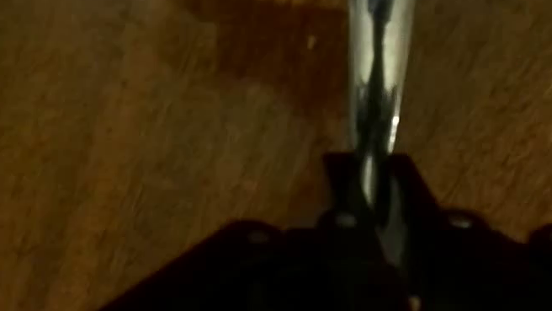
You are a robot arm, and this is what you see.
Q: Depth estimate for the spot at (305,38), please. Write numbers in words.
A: Nineteen centimetres
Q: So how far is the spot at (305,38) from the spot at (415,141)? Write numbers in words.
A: Five centimetres
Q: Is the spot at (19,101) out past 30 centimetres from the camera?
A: No
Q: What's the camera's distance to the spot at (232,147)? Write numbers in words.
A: Twenty centimetres
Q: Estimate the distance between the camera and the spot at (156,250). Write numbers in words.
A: Twenty-two centimetres
